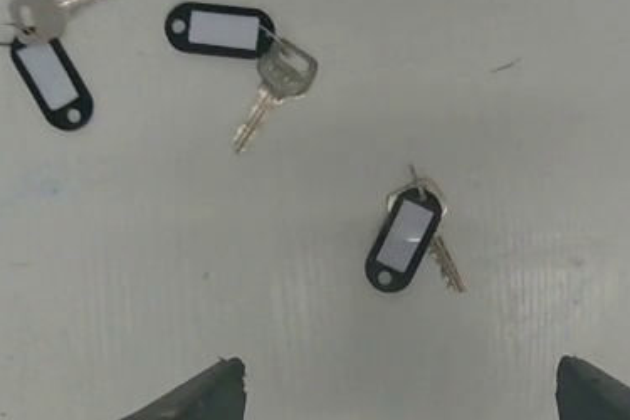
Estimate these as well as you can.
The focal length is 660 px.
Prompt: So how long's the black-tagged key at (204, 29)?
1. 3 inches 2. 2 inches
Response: 2. 2 inches

